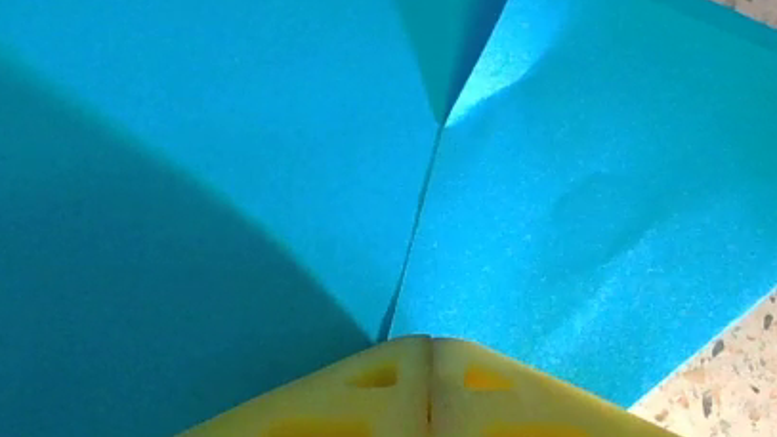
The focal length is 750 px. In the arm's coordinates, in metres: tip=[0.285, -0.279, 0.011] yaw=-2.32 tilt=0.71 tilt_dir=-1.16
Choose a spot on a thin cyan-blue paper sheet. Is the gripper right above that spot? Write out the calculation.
Thin cyan-blue paper sheet: pixel (144, 44)
Where the gripper would land: (425, 382)
Offset right in the picture: about -0.036 m
Offset up in the picture: about 0.040 m
Picture right, in the arm's axes = (cos(yaw), sin(yaw)) = (cos(-2.32), sin(-2.32)) = (-0.681, -0.732)
Picture up, in the arm's axes = (-sin(yaw), cos(yaw)) = (0.732, -0.681)
Move = offset right * picture right + offset up * picture up = -0.036 * (-0.681, -0.732) + 0.040 * (0.732, -0.681) = (0.054, -0.001) m
New position = tip + move = (0.285, -0.279) + (0.054, -0.001) = (0.339, -0.280) m
Length of the move = sqrt(0.054^2 + (-0.001)^2) = 0.054 m
Lined up (within 0.02 m)? 0.054 >= 0.02, so no
